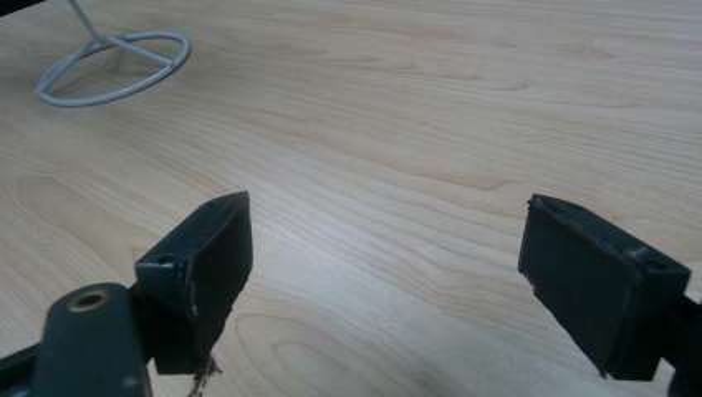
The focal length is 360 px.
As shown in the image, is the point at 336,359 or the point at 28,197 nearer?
the point at 336,359

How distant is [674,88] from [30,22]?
27.56 inches

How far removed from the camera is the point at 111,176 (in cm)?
22.9

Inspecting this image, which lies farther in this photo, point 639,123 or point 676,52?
point 676,52

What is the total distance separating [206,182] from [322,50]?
0.173m

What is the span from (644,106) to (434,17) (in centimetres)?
19.9

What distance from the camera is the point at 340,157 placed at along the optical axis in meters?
0.216

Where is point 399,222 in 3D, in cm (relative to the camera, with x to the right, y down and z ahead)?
(2.4, 1.2, 17.8)

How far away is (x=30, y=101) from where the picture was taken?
0.316 meters

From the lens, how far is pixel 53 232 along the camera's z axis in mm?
200

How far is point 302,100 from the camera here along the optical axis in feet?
0.874

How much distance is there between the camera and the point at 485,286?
5.90 inches

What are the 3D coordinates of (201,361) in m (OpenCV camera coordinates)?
(-0.029, 0.032, 0.069)

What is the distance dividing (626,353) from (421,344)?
79 millimetres

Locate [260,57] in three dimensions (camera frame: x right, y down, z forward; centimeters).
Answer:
(-8.1, -12.8, 32.6)

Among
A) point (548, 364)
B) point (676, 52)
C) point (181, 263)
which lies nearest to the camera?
point (181, 263)

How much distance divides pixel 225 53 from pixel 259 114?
12.4cm

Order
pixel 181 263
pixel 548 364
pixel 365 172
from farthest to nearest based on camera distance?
1. pixel 365 172
2. pixel 548 364
3. pixel 181 263

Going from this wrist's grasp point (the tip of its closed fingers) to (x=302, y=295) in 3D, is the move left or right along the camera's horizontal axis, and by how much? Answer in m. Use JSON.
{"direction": "left", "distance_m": 0.030}

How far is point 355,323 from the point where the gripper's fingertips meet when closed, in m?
0.055

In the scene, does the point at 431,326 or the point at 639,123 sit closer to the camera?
the point at 431,326

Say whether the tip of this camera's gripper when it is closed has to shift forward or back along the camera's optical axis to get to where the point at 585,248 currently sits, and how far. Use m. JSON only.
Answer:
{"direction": "back", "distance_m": 0.039}

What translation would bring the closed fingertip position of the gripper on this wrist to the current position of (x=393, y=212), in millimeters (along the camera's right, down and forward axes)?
(13, 1, 71)

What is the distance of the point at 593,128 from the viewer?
8.27 inches

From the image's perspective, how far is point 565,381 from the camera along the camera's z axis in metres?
0.123

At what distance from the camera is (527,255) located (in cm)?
9.5
